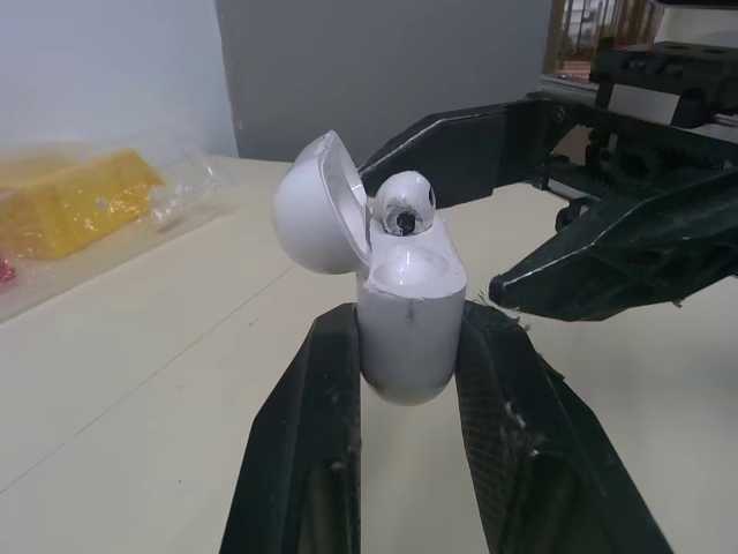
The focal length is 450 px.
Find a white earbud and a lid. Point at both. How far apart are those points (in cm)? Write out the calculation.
White earbud: pixel (401, 204), depth ≈ 8.4 cm
Lid: pixel (316, 202), depth ≈ 7.7 cm
Gap across the image ≈ 1.5 cm
Depth gap = 8.4 − 7.7 = 0.7 cm
Total distance = √(gap across the image² + depth gap²) = √(1.5² + 0.7²) = 1.7 cm
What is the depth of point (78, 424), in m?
0.236
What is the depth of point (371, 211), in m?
0.092
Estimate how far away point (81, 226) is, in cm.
44.4
